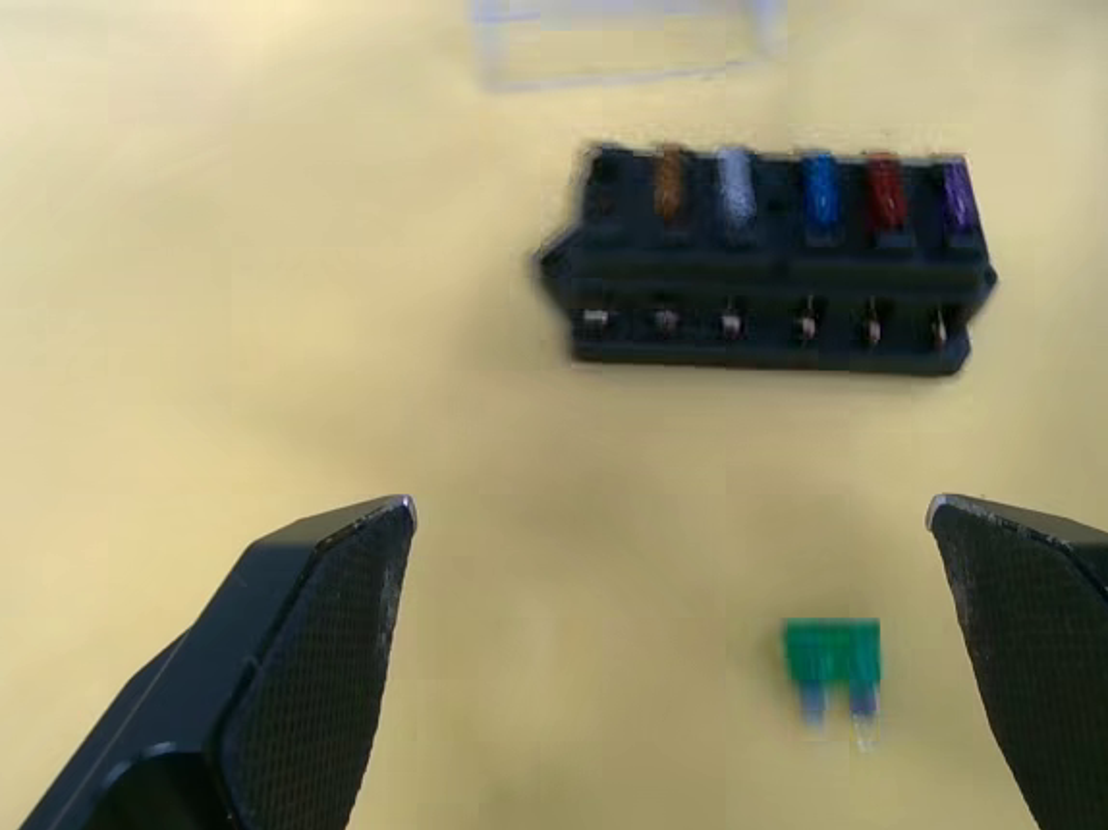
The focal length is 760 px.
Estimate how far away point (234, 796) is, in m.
0.06
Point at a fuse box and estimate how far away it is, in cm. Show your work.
Location: (767, 261)
Edges: (539, 251), (994, 268)
Size in the image = sqrt((994 - 539)^2 + (268 - 251)^2) = 455 px
True size: about 10.3 cm
Depth = focal length * true size / size in the image = 760 * 10.3 / 455 = 17.2 cm
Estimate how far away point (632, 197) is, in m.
0.17
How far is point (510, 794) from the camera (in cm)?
11.1
